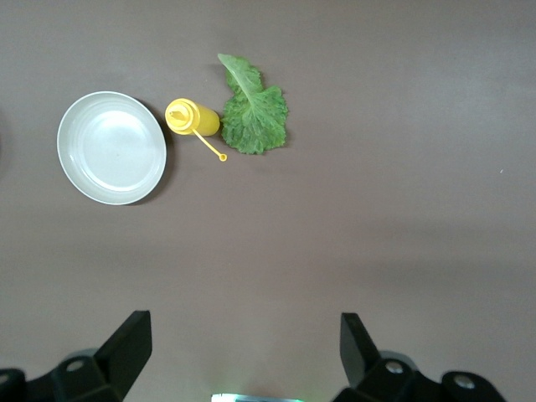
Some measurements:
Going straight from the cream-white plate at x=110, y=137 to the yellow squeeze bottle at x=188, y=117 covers 24.0 cm.
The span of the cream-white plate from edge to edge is 20.0 cm.
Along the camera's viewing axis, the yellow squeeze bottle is 42.6 cm out.
